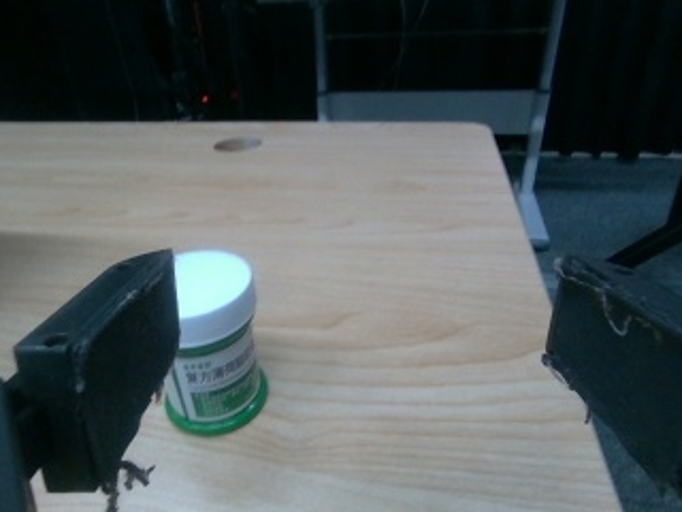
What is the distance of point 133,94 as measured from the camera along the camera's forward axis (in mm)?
1863

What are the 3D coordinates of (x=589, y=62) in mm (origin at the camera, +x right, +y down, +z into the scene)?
(1015, -792, 1943)

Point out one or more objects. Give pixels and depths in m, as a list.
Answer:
- small glossy jar (214,342): 0.146 m

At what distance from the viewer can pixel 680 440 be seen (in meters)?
0.07

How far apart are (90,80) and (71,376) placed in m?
2.15

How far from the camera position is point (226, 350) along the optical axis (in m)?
0.15

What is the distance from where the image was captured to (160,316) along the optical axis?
0.288ft

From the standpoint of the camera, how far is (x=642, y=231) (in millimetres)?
1645

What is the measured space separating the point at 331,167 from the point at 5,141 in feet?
1.28

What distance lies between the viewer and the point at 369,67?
5.838 ft

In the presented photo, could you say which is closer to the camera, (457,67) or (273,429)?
(273,429)

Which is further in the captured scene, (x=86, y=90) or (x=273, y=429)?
(x=86, y=90)

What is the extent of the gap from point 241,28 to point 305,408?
6.516ft

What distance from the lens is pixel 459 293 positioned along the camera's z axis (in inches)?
9.35

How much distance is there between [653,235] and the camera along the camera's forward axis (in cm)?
126.8

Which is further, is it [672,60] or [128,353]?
[672,60]

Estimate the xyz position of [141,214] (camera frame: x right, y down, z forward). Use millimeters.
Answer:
(-145, -30, 329)

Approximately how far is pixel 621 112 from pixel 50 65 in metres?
2.38
